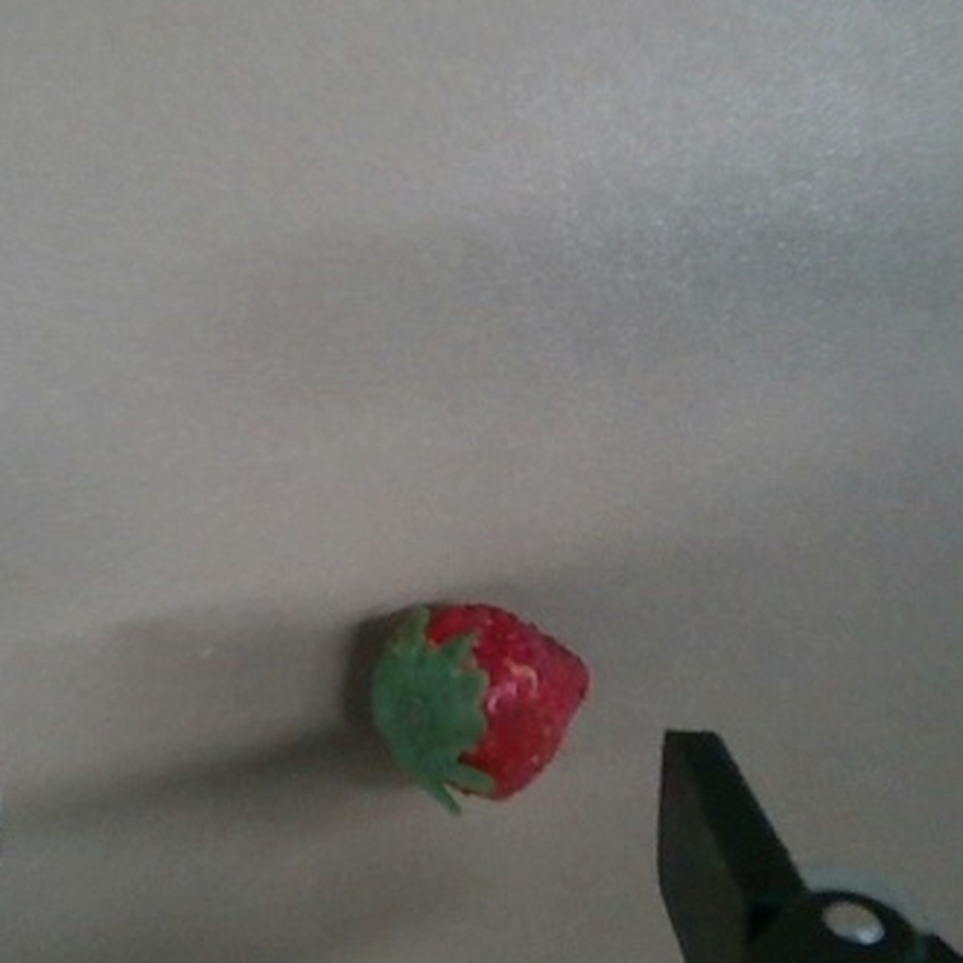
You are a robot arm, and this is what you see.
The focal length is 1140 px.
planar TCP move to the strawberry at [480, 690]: 2.3 cm to the right, then 0.9 cm up
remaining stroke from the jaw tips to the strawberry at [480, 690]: 1.8 cm
